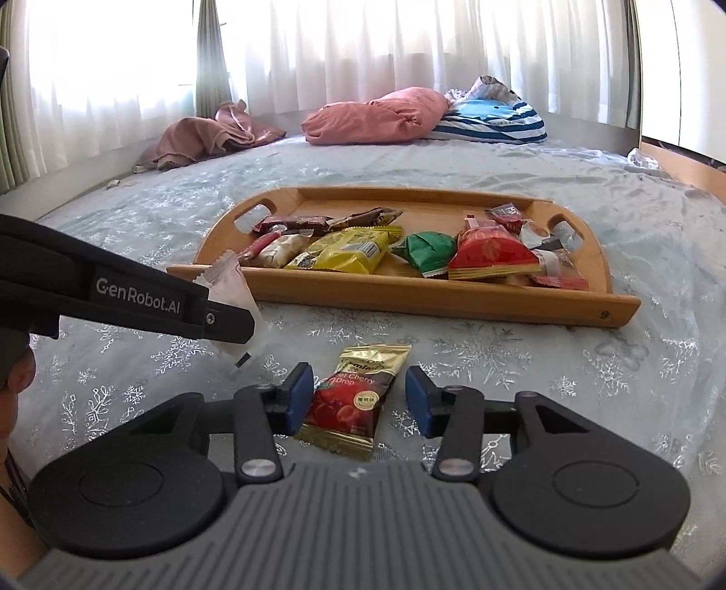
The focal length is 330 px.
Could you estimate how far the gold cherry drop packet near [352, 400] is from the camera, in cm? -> 12.9 centimeters
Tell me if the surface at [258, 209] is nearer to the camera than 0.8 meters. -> Yep
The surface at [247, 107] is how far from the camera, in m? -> 1.640 meters
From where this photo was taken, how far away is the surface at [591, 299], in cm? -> 19.1 centimeters
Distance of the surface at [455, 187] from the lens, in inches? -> 20.1 inches
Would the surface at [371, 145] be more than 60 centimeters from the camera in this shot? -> Yep
